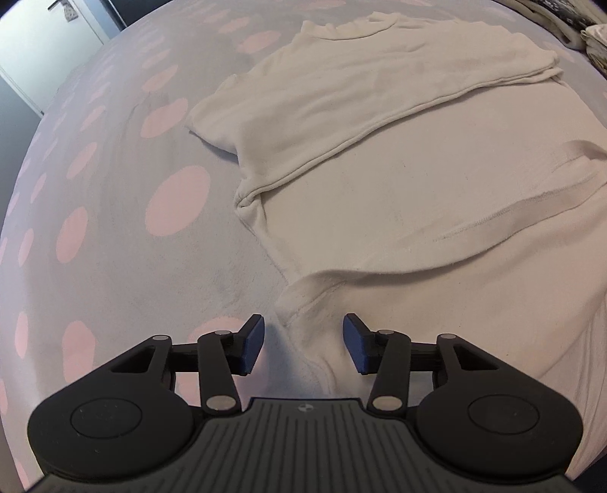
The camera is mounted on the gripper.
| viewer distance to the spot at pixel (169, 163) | 26.1 centimetres. |
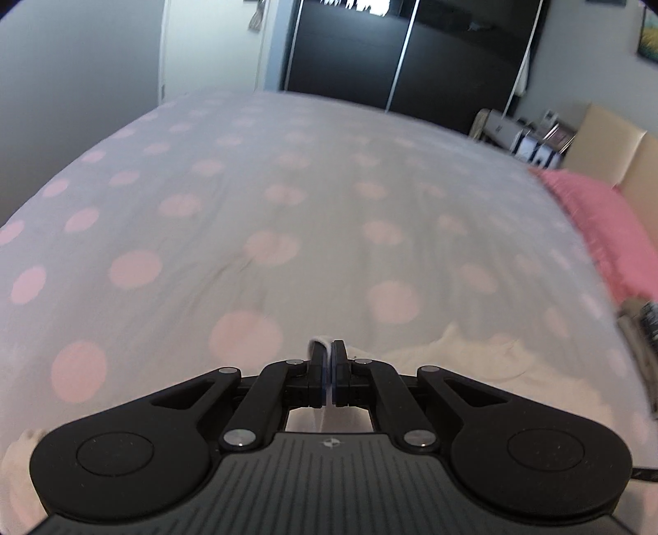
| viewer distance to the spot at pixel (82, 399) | 20.0 centimetres. |
